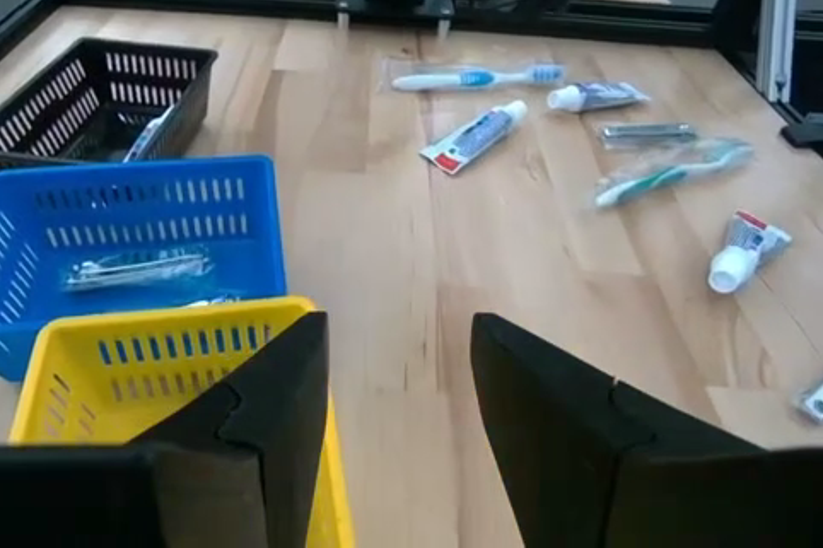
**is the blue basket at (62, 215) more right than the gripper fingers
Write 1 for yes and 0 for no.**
0

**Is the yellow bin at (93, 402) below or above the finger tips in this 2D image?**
below

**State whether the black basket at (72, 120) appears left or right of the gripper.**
left

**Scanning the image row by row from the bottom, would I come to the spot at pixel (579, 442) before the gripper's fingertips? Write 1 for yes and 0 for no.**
1

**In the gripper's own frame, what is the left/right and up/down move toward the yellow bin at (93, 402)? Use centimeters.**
left 12.7 cm, then down 9.4 cm

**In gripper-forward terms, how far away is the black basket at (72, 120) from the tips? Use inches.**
roughly 12.5 in

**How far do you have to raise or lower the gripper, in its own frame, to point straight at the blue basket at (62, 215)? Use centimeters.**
down 3.6 cm

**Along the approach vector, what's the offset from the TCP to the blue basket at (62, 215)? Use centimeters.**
roughly 20.6 cm

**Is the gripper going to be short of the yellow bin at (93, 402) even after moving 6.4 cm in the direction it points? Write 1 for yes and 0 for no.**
1

